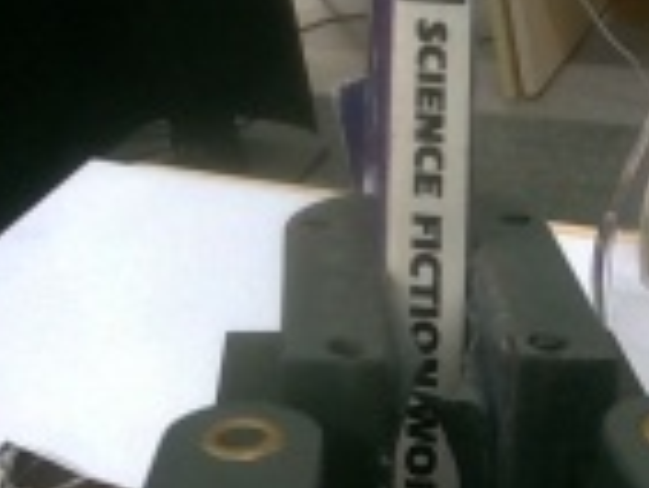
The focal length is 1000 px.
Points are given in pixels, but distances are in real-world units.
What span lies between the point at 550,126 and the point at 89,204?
1284 millimetres

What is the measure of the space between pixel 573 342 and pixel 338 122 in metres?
1.889

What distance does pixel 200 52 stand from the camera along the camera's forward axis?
67.93 inches

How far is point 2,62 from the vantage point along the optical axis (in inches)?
62.94

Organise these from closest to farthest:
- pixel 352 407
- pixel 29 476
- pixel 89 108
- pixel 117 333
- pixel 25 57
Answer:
pixel 352 407 → pixel 29 476 → pixel 117 333 → pixel 25 57 → pixel 89 108

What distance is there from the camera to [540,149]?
172.7cm

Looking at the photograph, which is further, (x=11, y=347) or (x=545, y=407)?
(x=11, y=347)

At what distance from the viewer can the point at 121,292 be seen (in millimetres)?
551

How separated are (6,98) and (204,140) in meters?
0.361

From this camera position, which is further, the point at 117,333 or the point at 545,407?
the point at 117,333

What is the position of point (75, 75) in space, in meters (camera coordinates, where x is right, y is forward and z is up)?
(-0.438, 1.748, 0.296)

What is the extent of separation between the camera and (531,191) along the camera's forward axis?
164.1 cm

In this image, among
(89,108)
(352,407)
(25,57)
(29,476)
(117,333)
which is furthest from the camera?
(89,108)

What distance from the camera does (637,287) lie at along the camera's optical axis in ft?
0.977

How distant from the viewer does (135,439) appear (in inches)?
17.96

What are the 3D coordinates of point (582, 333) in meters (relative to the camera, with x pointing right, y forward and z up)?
(0.020, 0.080, -0.007)

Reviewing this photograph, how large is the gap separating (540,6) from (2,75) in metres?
0.953

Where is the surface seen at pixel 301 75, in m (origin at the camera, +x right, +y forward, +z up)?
(-0.041, 1.726, 0.291)

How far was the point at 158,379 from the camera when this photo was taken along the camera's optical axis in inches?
19.12

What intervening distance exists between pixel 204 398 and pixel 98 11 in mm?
1411

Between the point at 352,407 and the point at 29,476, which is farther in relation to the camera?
the point at 29,476

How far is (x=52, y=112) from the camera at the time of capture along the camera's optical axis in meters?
1.718
